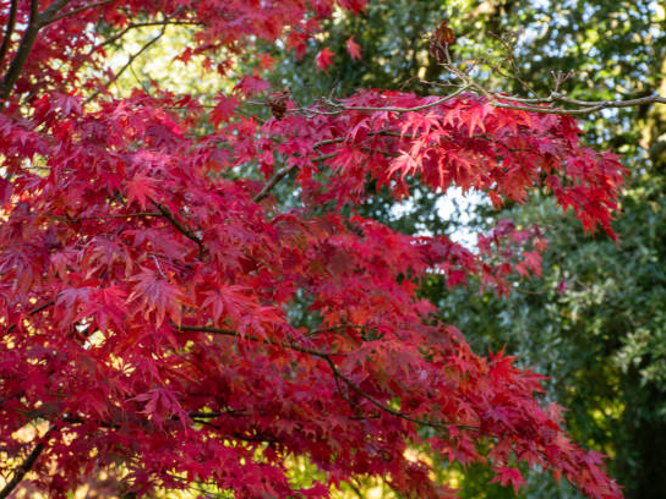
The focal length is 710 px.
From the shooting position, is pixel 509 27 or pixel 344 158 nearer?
pixel 344 158

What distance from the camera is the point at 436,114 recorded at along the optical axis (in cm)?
215

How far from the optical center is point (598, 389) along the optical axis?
6.47 meters

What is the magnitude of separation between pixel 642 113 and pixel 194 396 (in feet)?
16.1

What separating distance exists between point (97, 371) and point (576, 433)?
6394mm

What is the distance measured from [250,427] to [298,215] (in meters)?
0.79

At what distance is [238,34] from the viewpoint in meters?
3.68

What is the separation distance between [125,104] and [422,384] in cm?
143

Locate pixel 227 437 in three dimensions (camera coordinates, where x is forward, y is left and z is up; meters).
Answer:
(2.47, 0.37, -0.66)

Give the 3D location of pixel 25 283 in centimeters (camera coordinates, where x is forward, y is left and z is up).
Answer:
(182, 80, -9)

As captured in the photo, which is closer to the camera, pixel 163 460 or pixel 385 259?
pixel 163 460

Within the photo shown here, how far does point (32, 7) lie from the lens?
2940 mm

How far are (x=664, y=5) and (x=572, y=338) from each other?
277 centimetres

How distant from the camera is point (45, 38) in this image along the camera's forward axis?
3.62 meters

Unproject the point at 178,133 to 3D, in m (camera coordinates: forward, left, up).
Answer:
(2.59, 0.57, 0.42)

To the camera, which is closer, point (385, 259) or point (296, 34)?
point (385, 259)

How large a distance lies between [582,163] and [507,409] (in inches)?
35.4

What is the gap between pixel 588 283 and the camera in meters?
5.50

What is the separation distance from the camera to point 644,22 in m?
5.88

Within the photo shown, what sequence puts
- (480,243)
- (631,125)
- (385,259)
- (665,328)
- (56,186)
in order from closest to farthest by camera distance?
(56,186), (385,259), (480,243), (665,328), (631,125)

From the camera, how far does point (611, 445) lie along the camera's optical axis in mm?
7050

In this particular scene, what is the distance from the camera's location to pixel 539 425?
255 cm

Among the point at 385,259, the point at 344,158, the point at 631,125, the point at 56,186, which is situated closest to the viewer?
the point at 56,186
